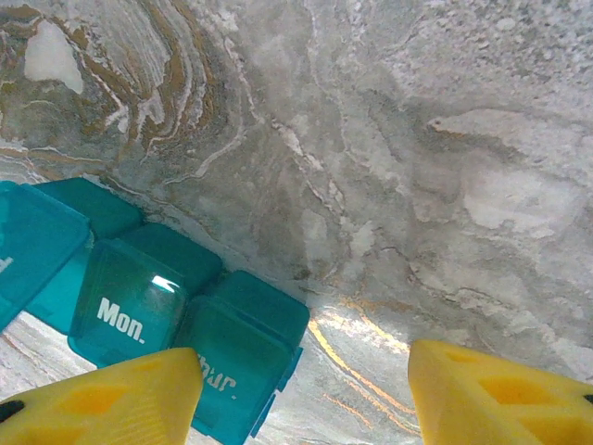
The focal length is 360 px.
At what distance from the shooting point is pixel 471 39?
0.255 ft

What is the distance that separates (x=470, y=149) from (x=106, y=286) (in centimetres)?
9.5

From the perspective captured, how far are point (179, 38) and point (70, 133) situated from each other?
4.8 centimetres

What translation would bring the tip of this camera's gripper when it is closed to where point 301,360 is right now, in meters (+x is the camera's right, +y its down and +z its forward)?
(0.000, 0.007, 0.017)

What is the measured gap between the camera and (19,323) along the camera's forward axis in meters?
0.141

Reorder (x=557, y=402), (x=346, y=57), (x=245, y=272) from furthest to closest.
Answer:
(x=245, y=272) > (x=346, y=57) > (x=557, y=402)

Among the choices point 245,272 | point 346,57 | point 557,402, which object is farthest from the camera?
point 245,272

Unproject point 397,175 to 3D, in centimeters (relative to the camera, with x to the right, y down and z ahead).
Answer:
(2.5, -1.2, 8.9)

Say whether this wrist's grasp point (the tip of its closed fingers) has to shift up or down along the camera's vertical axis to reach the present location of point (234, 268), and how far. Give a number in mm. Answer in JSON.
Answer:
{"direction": "up", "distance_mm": 22}

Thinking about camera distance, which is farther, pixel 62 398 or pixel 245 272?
pixel 245 272

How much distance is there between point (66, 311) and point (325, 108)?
8.7cm

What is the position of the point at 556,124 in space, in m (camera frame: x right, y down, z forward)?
(0.056, -0.021, 0.078)

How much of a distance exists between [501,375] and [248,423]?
62 millimetres

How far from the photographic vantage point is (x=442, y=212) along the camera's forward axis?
0.089 meters

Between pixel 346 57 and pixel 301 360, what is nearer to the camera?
pixel 346 57

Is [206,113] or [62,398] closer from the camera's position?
[62,398]

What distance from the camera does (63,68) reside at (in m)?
0.106

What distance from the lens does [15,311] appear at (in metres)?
0.084

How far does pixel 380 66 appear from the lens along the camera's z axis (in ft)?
0.275

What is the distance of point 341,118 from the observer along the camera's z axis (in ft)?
0.293

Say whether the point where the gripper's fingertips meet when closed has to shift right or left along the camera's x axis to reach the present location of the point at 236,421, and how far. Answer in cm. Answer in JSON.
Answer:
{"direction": "left", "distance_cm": 1.7}

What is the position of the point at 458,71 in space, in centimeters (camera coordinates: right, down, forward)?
(3.6, -3.4, 8.0)

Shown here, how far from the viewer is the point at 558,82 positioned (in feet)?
0.248

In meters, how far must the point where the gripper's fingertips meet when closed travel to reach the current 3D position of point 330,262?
0.026

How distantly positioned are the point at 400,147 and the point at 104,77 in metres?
0.086

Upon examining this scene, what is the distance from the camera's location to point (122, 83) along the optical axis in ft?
0.336
